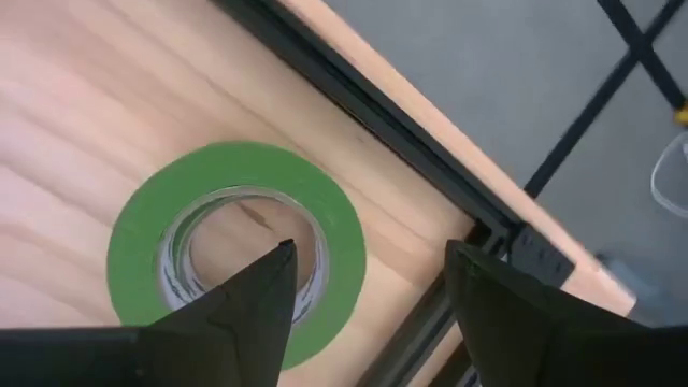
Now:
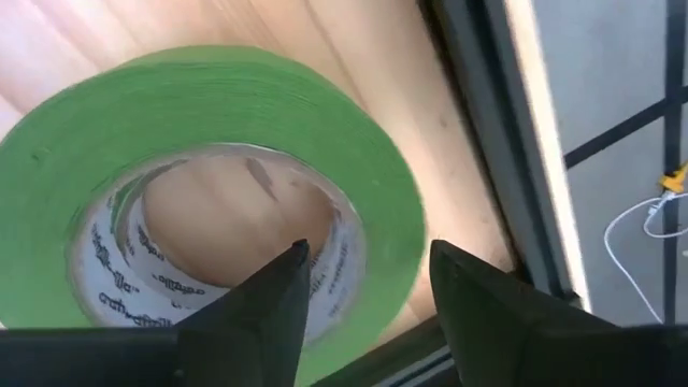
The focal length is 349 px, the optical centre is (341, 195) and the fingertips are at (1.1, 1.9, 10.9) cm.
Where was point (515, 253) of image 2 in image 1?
[467, 213]
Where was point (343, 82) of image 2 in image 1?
[286, 143]
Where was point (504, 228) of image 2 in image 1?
[449, 197]
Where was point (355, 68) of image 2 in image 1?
[290, 132]
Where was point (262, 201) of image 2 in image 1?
[265, 235]
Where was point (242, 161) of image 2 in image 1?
[241, 211]
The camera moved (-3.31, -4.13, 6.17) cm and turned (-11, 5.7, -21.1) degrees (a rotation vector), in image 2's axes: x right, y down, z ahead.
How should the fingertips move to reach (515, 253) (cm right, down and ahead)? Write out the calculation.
Match in image 1: (467, 213)
Lens distortion: small
Without the rotation = (467, 213) rotated by (11, -5.7, 21.1) degrees = (427, 184)
Disparity in x = 427 - 515 = -88 px
Pixels from centre = 427 - 341 = 86 px
Depth = (focal length · move right - pixels from centre · move ahead) / disparity = (349 · (-3.31) - 86 · 6.17) / (-88) = (-1155.19 - 530.62) / (-88) = -1685.81 / (-88) = 19.2 cm
Right of the camera = (x - centre x) · depth / focal length = (515 - 341) · 19.2 / 349 = 9.6 cm
Down from the camera = (y - centre y) · depth / focal length = (253 - 195) · 19.2 / 349 = 3.2 cm
Offset = (right, down, depth) - fingertips = (9.6, 3.2, 19.2) - (1.1, 1.9, 10.9) = (8.5, 1.3, 8.3) cm
Between the fingers? no
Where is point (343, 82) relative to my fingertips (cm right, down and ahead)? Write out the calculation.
Match in image 1: (286, 143)
Lens distortion: small
Without the rotation = (286, 143) rotated by (11, -5.7, 21.1) degrees = (284, 47)
Disparity in x = 284 - 343 = -59 px
Pixels from centre = 284 - 341 = -57 px
Depth = (focal length · move right - pixels from centre · move ahead) / disparity = (349 · (-3.31) - (-57) · 6.17) / (-59) = (-1155.19 - (-351.69)) / (-59) = -803.5 / (-59) = 13.6 cm
Right of the camera = (x - centre x) · depth / focal length = (343 - 341) · 13.6 / 349 = 0.1 cm
Down from the camera = (y - centre y) · depth / focal length = (82 - 195) · 13.6 / 349 = -4.4 cm
Offset = (right, down, depth) - fingertips = (0.1, -4.4, 13.6) - (1.1, 1.9, 10.9) = (-1.0, -6.3, 2.7) cm
Between the fingers? no
